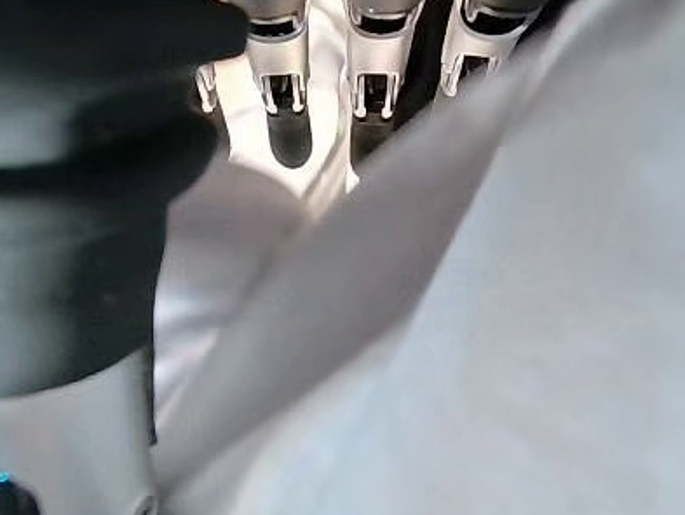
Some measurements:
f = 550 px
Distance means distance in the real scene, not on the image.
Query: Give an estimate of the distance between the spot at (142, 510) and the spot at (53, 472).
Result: 1.5 cm
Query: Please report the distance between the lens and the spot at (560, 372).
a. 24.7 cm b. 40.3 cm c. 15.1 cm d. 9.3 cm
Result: d
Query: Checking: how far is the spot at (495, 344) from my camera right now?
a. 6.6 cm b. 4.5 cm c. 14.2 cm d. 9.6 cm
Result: d
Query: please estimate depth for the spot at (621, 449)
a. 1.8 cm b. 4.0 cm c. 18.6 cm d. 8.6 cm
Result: d
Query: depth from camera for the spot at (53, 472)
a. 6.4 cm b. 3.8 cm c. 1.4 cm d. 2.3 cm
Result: a
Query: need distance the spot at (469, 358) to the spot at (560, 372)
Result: 1.4 cm
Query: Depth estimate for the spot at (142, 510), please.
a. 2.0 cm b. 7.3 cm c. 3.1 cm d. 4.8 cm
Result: b
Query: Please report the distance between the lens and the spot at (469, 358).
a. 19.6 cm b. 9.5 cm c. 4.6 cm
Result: b
